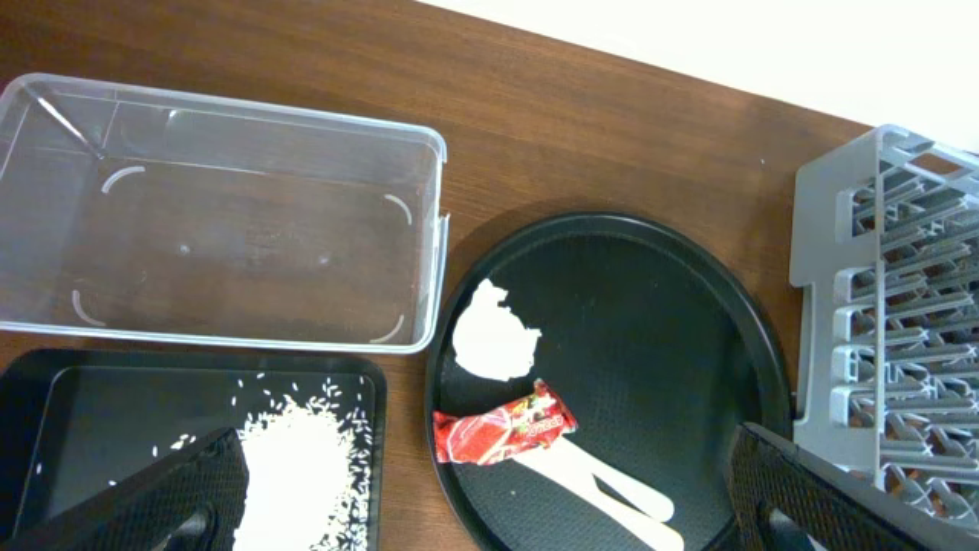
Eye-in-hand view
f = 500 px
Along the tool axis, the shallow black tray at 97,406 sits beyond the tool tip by 231 mm.
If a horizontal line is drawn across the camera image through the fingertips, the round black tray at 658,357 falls above it.
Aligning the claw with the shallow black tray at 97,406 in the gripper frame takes 314 mm left and 190 mm down.
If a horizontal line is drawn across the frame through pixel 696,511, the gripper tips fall above it.
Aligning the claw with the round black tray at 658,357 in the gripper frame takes 165 mm right and 223 mm down.
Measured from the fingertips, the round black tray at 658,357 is 442 mm away.
